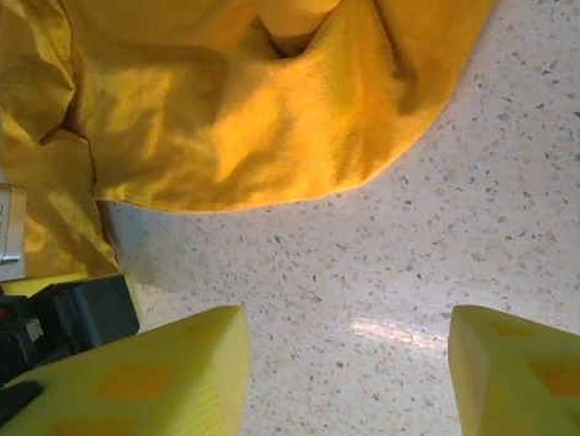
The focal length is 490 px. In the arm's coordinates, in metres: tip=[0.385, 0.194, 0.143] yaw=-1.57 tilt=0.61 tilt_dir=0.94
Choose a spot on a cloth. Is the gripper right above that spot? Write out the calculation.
Cloth: at (229, 23)
Spot straight below the gripper: (499, 197)
Gap right in the picture ~ -0.140 m
Gap up in the picture ~ 0.081 m
Picture right, in the arm's axes = (cos(yaw), sin(yaw)) = (cos(-1.57), sin(-1.57)) = (0.001, -1.000)
Picture up, in the arm's axes = (-sin(yaw), cos(yaw)) = (1.000, 0.001)
Move = gap right * picture right + gap up * picture up = -0.140 * (0.001, -1.000) + 0.081 * (1.000, 0.001) = (0.081, 0.140) m
New position = tip + move = (0.385, 0.194) + (0.081, 0.140) = (0.466, 0.334) m
Distance to move = sqrt(0.081**2 + 0.140**2) = 0.162 m
Lined up (within 0.02 m)? 0.162 >= 0.02, so no
